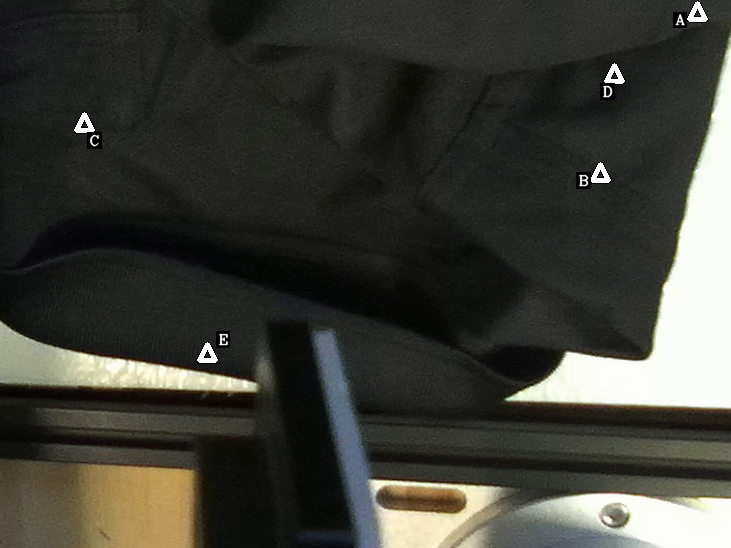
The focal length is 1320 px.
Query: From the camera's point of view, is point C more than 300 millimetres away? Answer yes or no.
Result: yes
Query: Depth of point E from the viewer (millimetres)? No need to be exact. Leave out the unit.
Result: 395
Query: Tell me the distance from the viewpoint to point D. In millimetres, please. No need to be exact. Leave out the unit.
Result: 371
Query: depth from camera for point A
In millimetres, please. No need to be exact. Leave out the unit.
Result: 365
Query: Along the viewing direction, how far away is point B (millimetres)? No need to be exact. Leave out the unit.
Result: 373
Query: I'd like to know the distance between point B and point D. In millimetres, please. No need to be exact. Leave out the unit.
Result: 26
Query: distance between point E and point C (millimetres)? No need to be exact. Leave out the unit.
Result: 78
